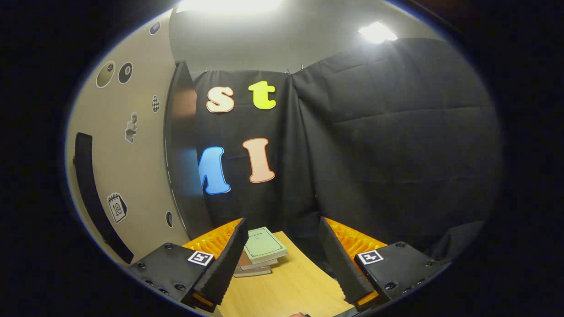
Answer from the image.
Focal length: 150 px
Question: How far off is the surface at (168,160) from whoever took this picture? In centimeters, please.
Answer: roughly 28.7 centimeters

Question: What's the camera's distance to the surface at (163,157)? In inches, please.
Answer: roughly 10.7 inches

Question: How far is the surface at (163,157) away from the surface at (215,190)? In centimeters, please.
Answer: roughly 51.2 centimeters

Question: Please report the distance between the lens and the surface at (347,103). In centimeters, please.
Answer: roughly 63.1 centimeters

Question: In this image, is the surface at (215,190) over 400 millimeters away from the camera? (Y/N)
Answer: Y

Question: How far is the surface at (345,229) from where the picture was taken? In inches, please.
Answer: roughly 4.2 inches

